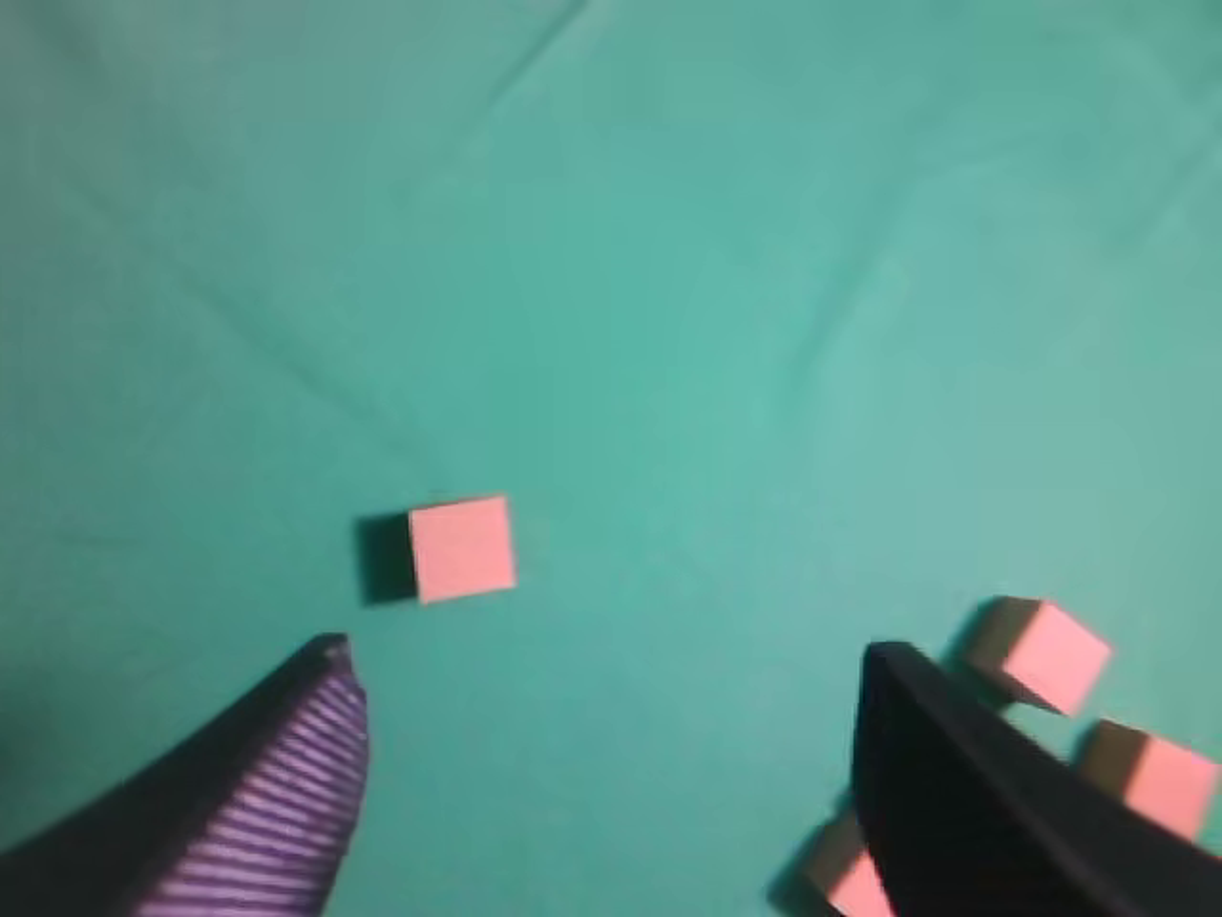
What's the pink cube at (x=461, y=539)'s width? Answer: Approximately 31 mm.
